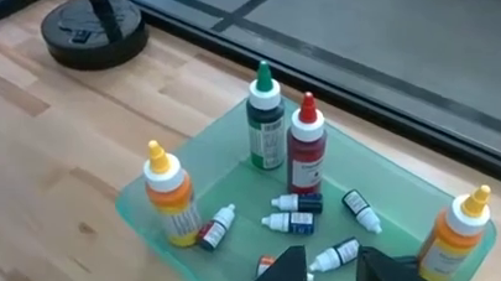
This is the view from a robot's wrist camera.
the red bottle seen at x=307, y=135 or the yellow bottle seen at x=464, y=218 farther away: The red bottle.
the red bottle seen at x=307, y=135_width: 3cm.
the teal tray seen at x=230, y=182 range from camera: 42cm.
